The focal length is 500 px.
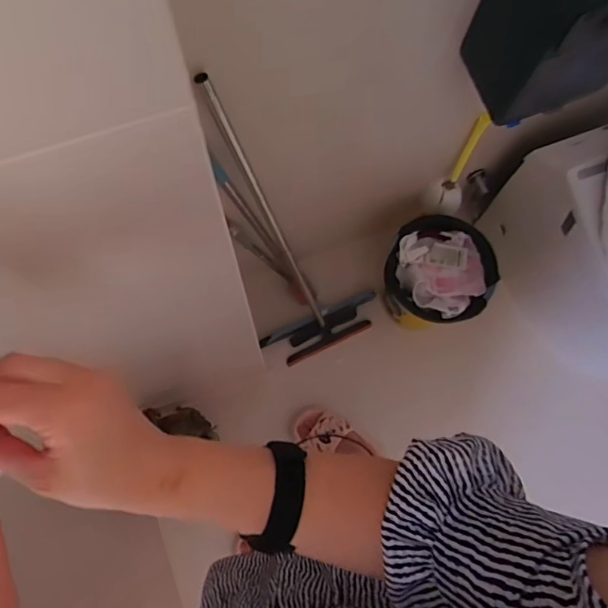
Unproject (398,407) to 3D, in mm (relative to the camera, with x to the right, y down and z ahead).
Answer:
(284, 311, 1499)

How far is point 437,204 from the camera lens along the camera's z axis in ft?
4.527

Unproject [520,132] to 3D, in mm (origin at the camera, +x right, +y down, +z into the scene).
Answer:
(550, -437, 1273)

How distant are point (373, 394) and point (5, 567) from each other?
4.447ft

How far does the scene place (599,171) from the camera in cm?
121.0

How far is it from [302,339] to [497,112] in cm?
84.6

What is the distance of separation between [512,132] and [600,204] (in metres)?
0.303

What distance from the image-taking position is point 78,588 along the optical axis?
0.638 meters

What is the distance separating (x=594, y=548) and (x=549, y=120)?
1.210 meters

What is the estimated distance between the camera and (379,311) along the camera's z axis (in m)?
1.482

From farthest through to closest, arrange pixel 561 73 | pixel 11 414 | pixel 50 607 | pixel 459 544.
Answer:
1. pixel 561 73
2. pixel 50 607
3. pixel 459 544
4. pixel 11 414

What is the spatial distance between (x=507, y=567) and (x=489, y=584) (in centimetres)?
1.4

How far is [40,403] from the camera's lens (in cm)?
28.2

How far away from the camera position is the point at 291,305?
1411mm

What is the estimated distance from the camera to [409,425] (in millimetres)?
1482

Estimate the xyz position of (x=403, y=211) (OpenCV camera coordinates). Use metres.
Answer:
(0.282, -0.261, 1.413)

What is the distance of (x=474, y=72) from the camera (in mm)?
780

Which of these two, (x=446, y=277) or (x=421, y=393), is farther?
(x=421, y=393)

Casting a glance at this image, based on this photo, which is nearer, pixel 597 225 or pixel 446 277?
pixel 597 225

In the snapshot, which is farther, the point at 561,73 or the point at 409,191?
the point at 409,191

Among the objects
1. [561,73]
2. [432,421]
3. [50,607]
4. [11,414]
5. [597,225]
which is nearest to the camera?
[11,414]

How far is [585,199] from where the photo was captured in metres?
1.138

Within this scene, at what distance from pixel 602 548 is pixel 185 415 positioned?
89.8 cm
